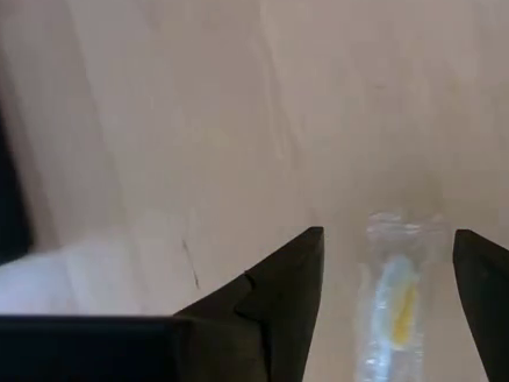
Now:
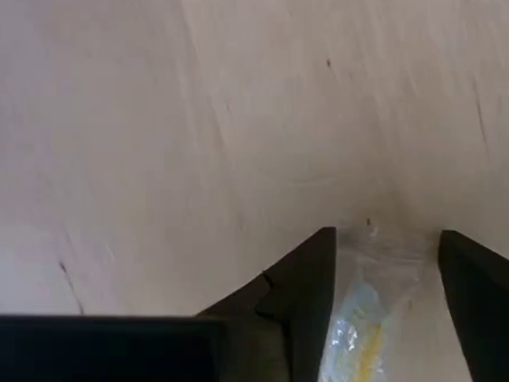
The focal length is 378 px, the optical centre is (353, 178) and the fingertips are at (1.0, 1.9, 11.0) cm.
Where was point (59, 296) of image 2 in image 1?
[181, 271]
